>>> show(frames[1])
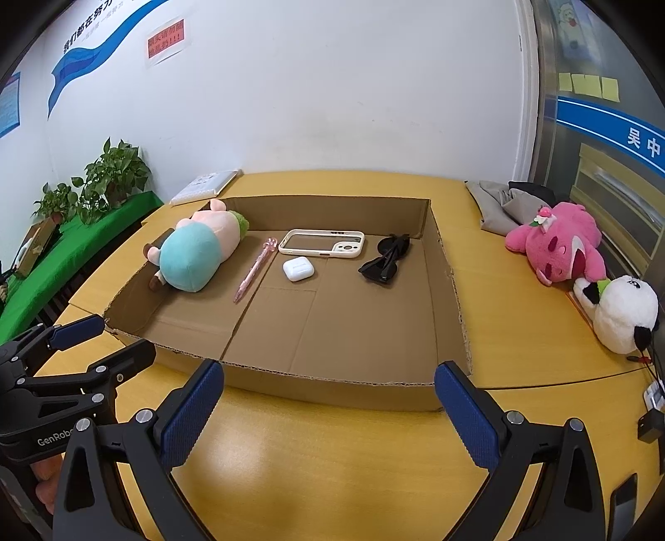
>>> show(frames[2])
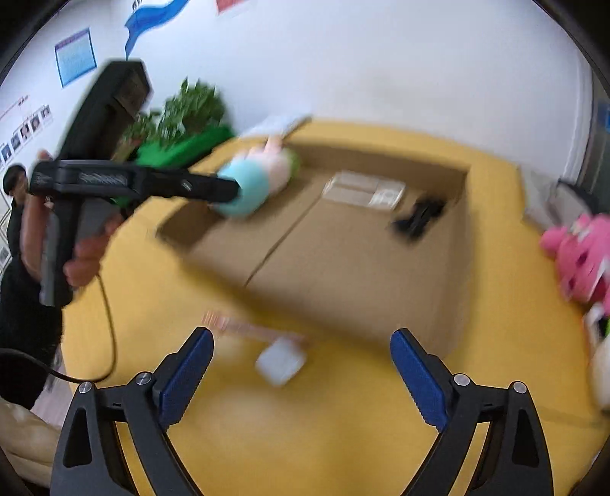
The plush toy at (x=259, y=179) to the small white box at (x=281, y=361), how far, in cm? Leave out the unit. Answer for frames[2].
29.6
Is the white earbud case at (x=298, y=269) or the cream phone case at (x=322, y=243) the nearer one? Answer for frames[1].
white earbud case
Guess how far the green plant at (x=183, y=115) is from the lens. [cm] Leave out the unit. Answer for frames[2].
90.4
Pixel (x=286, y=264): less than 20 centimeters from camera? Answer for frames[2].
No.
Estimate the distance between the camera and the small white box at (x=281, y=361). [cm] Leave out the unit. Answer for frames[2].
22.6
